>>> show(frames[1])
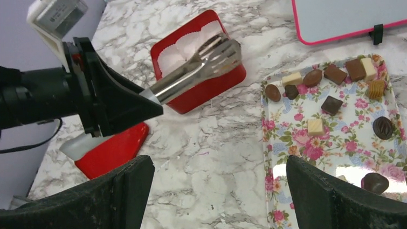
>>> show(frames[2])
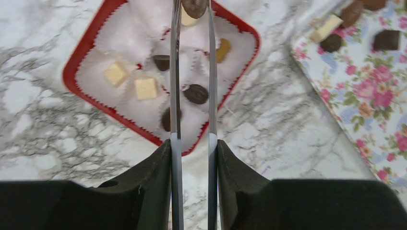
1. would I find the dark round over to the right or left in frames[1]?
right
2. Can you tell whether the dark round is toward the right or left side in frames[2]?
right
